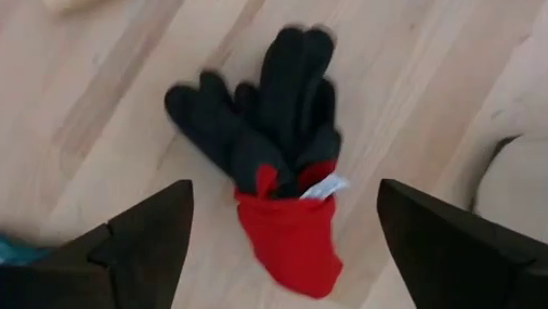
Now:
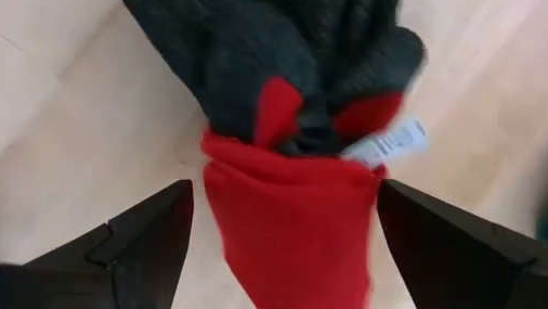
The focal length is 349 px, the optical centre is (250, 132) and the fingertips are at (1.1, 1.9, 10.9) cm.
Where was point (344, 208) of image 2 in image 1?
[309, 223]
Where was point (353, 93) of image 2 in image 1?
[304, 164]
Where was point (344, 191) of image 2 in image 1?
[306, 214]
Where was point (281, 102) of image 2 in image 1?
[267, 175]
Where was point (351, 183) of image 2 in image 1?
[309, 210]
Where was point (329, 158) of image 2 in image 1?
[295, 198]
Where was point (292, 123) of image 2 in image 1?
[274, 183]
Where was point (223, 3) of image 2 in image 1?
[235, 134]
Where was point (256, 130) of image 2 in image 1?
[257, 189]
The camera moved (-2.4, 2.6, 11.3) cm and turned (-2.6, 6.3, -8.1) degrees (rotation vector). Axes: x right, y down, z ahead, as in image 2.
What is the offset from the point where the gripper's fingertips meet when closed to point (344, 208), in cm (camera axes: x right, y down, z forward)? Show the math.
In image 1: (309, 223)
Lens distortion: small
Without the rotation = (309, 223) rotated by (2.6, -6.3, 8.1) degrees = (258, 210)
Parallax in x = 258 - 344 = -86 px
Pixels from centre = 258 - 250 = 8 px
Depth = (focal length * move right - pixels from centre * move ahead) / parallax = (349 * (-2.4) - 8 * 11.3) / (-86) = (-837.6 - 90.4) / (-86) = -928 / (-86) = 10.8 cm
Right of the camera = (x - centre x) * depth / focal length = (344 - 250) * 10.8 / 349 = 2.9 cm
Down from the camera = (y - centre y) * depth / focal length = (208 - 132) * 10.8 / 349 = 2.4 cm
Offset = (right, down, depth) - fingertips = (2.9, 2.4, 10.8) - (1.1, 1.9, 10.9) = (1.8, 0.5, -0.1) cm
Between the fingers? yes
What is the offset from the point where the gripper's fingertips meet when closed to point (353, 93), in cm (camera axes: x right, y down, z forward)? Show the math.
In image 1: (304, 164)
Lens distortion: small
Without the rotation = (304, 164) rotated by (2.6, -6.3, 8.1) degrees = (261, 152)
Parallax in x = 261 - 353 = -92 px
Pixels from centre = 261 - 250 = 11 px
Depth = (focal length * move right - pixels from centre * move ahead) / parallax = (349 * (-2.4) - 11 * 11.3) / (-92) = (-837.6 - 124.3) / (-92) = -961.9 / (-92) = 10.5 cm
Right of the camera = (x - centre x) * depth / focal length = (353 - 250) * 10.5 / 349 = 3.1 cm
Down from the camera = (y - centre y) * depth / focal length = (93 - 132) * 10.5 / 349 = -1.2 cm
Offset = (right, down, depth) - fingertips = (3.1, -1.2, 10.5) - (1.1, 1.9, 10.9) = (2.0, -3.1, -0.4) cm
Between the fingers? no
